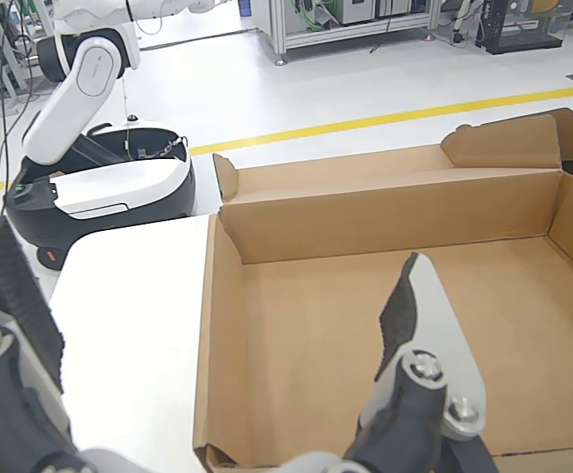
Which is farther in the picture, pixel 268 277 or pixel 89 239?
pixel 89 239

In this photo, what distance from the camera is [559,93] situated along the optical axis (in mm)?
2362

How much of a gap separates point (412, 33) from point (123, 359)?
359.9 cm

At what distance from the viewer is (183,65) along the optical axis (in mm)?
3131

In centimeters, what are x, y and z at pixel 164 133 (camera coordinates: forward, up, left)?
(154.0, 43.3, 50.4)

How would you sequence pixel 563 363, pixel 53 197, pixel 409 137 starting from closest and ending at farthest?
pixel 563 363, pixel 53 197, pixel 409 137

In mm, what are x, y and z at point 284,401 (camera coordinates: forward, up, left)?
(282, -120, 1)

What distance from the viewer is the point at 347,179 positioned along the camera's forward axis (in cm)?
57.8

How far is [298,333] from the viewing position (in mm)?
327

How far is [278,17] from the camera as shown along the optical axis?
2814 millimetres

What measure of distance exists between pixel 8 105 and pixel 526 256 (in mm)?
3776

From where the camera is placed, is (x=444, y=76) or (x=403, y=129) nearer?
(x=403, y=129)

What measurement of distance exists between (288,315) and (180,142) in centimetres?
136.9

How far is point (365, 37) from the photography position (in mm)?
3251

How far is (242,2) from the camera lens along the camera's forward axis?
12.999 feet

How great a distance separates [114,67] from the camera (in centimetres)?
113.5

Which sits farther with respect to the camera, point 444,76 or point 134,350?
point 444,76

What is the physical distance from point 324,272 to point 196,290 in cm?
12.6

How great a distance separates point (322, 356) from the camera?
310 mm

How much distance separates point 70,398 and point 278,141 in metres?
1.944

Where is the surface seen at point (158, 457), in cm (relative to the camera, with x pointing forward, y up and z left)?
(26.3, -16.2, 9.1)

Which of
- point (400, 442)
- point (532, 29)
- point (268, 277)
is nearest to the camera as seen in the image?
point (400, 442)

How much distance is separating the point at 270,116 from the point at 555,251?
2.124 m
